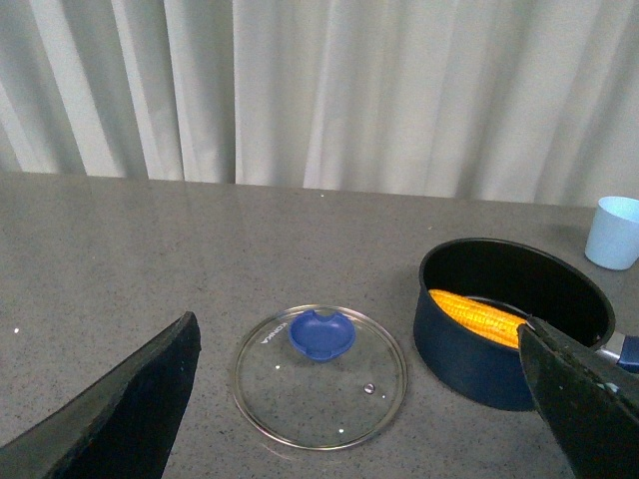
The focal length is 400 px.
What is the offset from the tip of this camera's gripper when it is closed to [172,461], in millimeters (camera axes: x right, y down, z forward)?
(-123, 147, 207)

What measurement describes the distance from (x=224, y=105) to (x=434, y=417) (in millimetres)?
596

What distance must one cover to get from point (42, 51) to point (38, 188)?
9.61 inches

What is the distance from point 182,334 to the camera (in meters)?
0.090

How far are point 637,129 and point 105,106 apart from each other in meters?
0.904

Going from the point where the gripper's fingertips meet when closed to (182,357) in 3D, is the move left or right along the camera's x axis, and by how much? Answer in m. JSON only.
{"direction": "left", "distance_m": 0.040}

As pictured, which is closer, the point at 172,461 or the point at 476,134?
the point at 172,461

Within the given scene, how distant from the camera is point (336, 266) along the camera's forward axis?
1.776 ft

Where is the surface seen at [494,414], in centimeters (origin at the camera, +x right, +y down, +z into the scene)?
(15.6, 15.0, 35.2)

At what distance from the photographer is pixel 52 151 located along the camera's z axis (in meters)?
0.782

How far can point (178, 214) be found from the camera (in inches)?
26.40

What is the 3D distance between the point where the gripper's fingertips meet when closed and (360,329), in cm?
34.4

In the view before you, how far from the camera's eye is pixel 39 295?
1.577 feet

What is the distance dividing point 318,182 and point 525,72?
37.8 cm

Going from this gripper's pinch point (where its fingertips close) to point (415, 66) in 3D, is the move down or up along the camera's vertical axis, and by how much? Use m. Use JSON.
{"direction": "up", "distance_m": 0.299}

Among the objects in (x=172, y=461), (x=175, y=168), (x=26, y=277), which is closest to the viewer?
(x=172, y=461)

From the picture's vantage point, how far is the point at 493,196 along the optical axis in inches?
28.65

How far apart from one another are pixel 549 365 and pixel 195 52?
0.677 m

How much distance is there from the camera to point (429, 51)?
0.598 metres

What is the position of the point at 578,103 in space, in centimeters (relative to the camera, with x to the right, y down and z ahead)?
(41.8, -22.9, 63.5)

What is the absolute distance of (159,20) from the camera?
2.033 feet

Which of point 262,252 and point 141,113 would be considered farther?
point 141,113

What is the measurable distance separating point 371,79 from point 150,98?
37.1cm

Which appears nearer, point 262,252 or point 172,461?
point 172,461

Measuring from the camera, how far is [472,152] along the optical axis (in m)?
0.706

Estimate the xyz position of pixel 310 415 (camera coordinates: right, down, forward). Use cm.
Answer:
(-0.8, 14.8, 34.6)

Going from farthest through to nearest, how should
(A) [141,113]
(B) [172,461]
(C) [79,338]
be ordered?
(A) [141,113]
(C) [79,338]
(B) [172,461]
